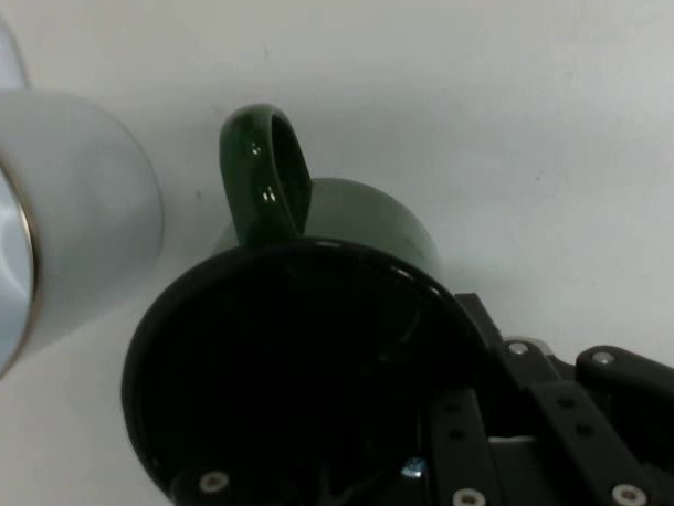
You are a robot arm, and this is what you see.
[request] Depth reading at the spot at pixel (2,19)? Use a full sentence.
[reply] The spot at pixel (2,19) has a depth from the camera of 0.273 m.
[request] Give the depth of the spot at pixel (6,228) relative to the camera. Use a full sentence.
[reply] The distance from the camera to the spot at pixel (6,228) is 0.292 m.
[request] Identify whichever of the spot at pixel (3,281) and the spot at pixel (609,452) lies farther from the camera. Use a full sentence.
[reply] Of the spot at pixel (3,281) and the spot at pixel (609,452), the one sitting further away is the spot at pixel (3,281).
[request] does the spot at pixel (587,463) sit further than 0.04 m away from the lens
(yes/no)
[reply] yes
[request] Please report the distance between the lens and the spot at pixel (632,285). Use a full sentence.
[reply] The spot at pixel (632,285) lies at roughly 0.255 m from the camera.
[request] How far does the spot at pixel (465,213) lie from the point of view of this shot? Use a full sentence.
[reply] The camera sees the spot at pixel (465,213) at a depth of 0.260 m.
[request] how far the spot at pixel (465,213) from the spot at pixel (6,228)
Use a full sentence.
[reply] Between the spot at pixel (465,213) and the spot at pixel (6,228), the distance is 0.195 m.
